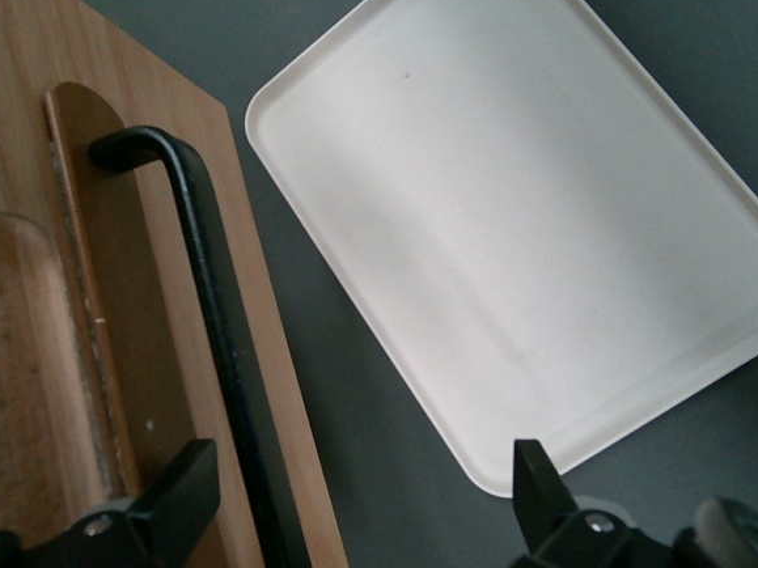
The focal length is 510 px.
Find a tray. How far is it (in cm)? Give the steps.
Pixel: (529, 223)
Opposite edges: (358, 307), (672, 101)
Size in the image = √((672 − 358)² + (307 − 101)²) = 376 px
True size ≈ 27.5 cm
Distance from the camera = focal length × true size / size in the image = 510 × 27.5 / 376 = 37.3 cm
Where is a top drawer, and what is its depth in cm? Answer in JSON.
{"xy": [20, 262], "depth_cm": 13.6}
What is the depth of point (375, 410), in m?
0.399
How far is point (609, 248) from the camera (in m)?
0.363
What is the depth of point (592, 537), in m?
0.090
